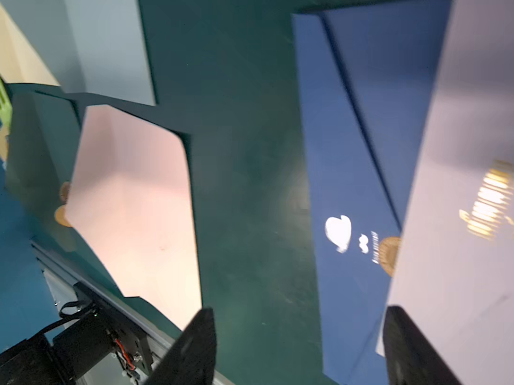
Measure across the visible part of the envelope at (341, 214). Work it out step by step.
True size ≈ 19.7 cm
Endpoints: (322, 343), (372, 5)
Size in the image = sqrt((372 - 322)^2 + (343 - 5)^2) = 342 px
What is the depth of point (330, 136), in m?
0.17
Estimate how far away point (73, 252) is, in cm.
50.1
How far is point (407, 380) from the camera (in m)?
0.08
